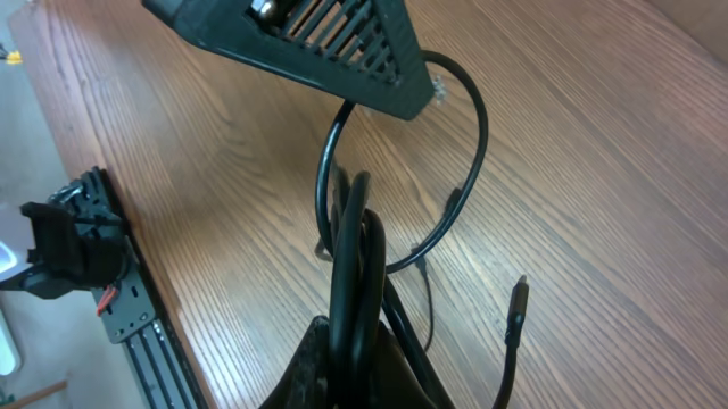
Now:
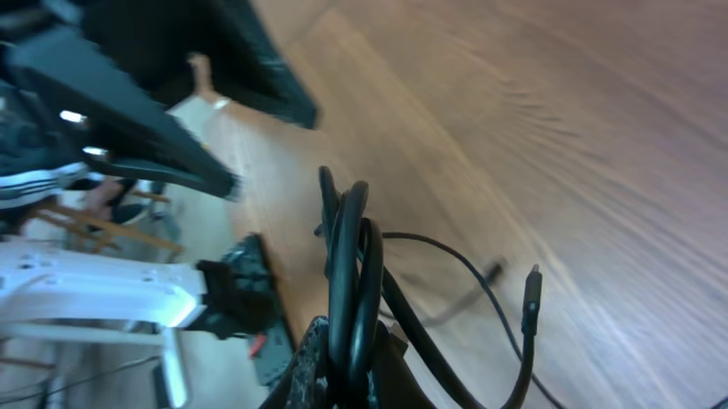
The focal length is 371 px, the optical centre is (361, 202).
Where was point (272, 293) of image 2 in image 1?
[125, 240]
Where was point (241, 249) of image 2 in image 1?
[79, 187]
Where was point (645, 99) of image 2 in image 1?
[514, 52]
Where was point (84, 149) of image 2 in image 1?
moved
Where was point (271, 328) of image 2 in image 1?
[123, 279]
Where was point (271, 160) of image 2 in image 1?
[117, 78]
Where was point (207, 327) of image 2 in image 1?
[29, 285]
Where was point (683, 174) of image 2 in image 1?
[536, 125]
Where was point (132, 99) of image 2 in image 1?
out of view
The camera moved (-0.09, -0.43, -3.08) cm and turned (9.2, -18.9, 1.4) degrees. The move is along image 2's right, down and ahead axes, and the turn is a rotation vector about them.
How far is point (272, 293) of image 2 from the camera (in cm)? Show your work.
In image 1: (125, 240)
Lens distortion: small
With the camera's turn undone = (125, 240) rotated by (-9.2, 18.9, -1.4) degrees = (269, 297)
Shift in y = 297 - 293 = 4 px, too small to triangulate
Depth by eye ≈ 58.1 cm
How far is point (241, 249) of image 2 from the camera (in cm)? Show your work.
In image 1: (79, 187)
Lens distortion: small
With the camera's turn undone = (79, 187) rotated by (-9.2, 18.9, -1.4) degrees = (237, 249)
Shift in x = 237 - 241 = -4 px, too small to triangulate
Depth by eye ≈ 65.1 cm
